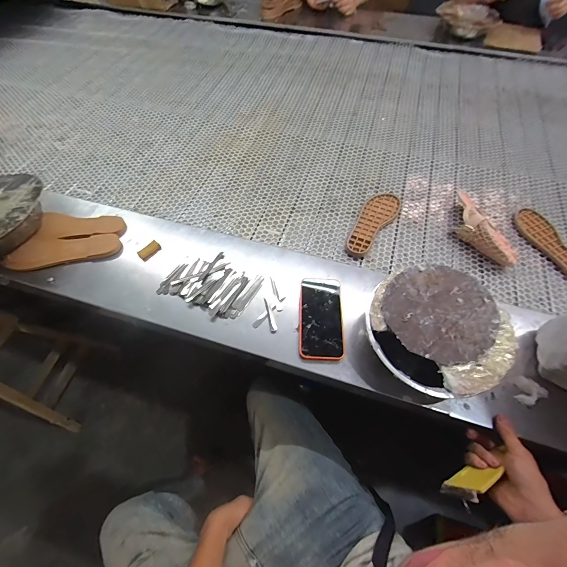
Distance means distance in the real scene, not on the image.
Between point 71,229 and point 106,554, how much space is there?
0.643 metres

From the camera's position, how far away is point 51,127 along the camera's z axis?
0.897m

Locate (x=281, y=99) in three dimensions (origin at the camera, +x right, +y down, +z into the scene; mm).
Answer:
(-6, -619, 967)

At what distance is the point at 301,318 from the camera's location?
539mm

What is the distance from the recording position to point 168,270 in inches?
23.84

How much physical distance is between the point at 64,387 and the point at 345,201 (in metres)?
1.167

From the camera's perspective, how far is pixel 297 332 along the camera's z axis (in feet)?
1.729

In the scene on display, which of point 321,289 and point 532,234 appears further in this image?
point 532,234

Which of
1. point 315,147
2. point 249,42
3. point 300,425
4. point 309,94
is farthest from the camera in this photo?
point 249,42

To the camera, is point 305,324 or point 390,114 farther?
point 390,114

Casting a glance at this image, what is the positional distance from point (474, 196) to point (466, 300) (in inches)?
15.71

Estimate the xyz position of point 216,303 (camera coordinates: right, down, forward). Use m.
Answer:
(-0.129, 0.039, 0.555)

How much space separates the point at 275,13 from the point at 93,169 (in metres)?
1.039

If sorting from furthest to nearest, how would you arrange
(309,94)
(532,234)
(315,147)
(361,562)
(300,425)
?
(309,94) → (315,147) → (532,234) → (300,425) → (361,562)

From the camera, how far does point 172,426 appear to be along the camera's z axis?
3.619 feet

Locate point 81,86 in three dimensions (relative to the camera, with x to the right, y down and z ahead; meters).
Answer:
(-0.717, -0.698, 1.016)

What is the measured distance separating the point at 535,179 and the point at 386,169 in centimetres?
38.9

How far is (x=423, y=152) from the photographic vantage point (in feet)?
2.716

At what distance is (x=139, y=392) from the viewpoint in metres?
1.132

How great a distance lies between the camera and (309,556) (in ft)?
1.519

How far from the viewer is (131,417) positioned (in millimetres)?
1117

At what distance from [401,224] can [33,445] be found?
1644mm

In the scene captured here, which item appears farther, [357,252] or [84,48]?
[84,48]
